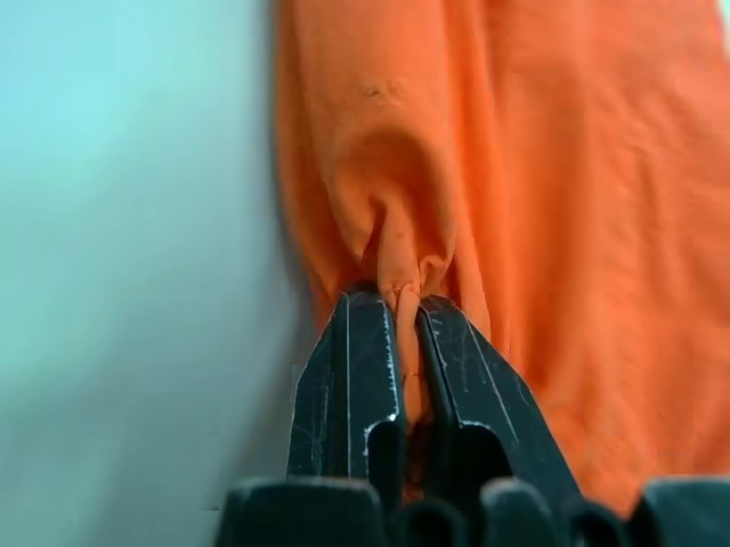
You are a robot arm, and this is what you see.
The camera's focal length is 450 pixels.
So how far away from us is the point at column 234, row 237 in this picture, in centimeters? The point at column 234, row 237 sits about 11cm away.
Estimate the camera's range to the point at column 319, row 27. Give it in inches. About 4in.
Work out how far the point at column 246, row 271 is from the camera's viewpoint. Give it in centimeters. It's roughly 11cm from the lens.
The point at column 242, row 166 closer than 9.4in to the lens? Yes.
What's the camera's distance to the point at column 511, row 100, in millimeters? Approximately 125mm.
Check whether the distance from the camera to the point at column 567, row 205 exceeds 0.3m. No.
